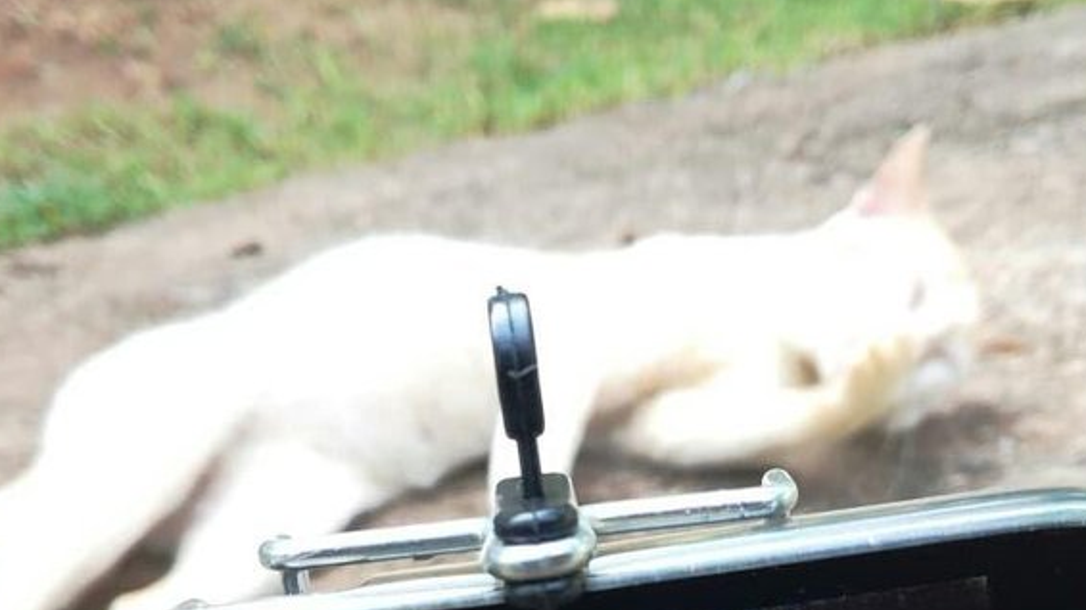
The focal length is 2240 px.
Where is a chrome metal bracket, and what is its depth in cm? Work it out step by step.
Location: (543, 553)
Opposite edges: (267, 564), (793, 507)
Span in pixels = √((793 - 267)² + (564 - 507)²) = 529 px
Physical span ≈ 5.6 cm
Distance from the camera = focal length × physical span / span in pixels = 2240 × 5.6 / 529 = 23.7 cm
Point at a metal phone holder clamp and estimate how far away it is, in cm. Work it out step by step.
Location: (532, 503)
Opposite edges: (259, 549), (789, 476)
Span in pixels = √((789 - 259)² + (549 - 476)²) = 535 px
Physical span ≈ 5.3 cm
Distance from the camera = focal length × physical span / span in pixels = 2240 × 5.3 / 535 = 22.2 cm
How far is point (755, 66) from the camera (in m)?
0.277
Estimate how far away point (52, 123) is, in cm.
26.6
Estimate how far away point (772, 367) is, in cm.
29.8
